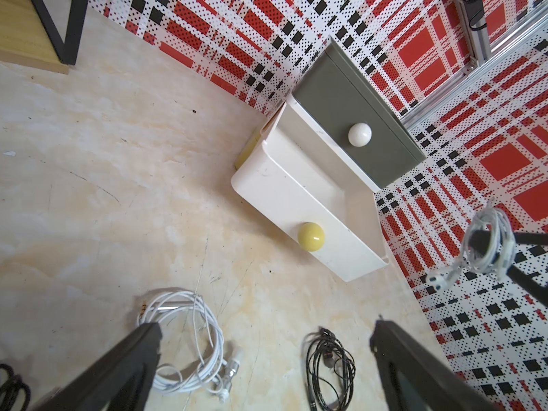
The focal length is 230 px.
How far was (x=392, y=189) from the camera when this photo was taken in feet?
2.610

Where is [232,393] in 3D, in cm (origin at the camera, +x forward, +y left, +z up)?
(21.2, 3.9, -16.1)

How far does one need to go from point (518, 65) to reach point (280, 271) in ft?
2.658

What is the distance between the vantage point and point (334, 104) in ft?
0.993

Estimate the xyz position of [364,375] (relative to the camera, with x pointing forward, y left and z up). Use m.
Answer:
(0.343, -0.131, -0.231)

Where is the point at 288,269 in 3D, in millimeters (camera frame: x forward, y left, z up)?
(349, -21, -90)

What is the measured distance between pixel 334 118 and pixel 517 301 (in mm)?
616

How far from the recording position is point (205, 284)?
248 millimetres

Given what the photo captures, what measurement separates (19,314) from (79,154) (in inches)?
5.61

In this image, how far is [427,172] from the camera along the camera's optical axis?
2.391 ft

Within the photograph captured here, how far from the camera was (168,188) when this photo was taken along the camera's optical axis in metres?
0.278

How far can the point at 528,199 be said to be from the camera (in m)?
0.563

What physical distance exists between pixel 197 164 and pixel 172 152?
3.7 centimetres

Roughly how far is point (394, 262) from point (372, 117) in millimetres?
478

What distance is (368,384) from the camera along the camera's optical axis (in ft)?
1.109

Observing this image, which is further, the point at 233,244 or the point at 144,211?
the point at 233,244

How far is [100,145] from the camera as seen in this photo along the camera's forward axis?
0.247 meters

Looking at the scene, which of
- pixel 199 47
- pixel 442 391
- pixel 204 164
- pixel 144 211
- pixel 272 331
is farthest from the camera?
pixel 199 47

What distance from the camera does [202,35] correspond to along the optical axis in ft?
1.525

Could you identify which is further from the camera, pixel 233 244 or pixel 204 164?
pixel 204 164

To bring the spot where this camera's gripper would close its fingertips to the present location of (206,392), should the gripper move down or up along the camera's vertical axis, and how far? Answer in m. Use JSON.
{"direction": "down", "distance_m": 0.101}

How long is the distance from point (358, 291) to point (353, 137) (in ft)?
0.945

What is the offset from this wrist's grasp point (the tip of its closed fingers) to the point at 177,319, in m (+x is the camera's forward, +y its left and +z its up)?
(0.116, 0.086, -0.049)

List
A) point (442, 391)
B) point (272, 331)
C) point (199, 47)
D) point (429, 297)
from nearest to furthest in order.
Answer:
1. point (442, 391)
2. point (272, 331)
3. point (199, 47)
4. point (429, 297)

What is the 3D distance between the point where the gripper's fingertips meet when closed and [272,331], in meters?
0.200

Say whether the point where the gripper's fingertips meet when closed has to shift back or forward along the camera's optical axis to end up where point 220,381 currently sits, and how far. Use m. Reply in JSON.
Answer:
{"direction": "forward", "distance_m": 0.110}
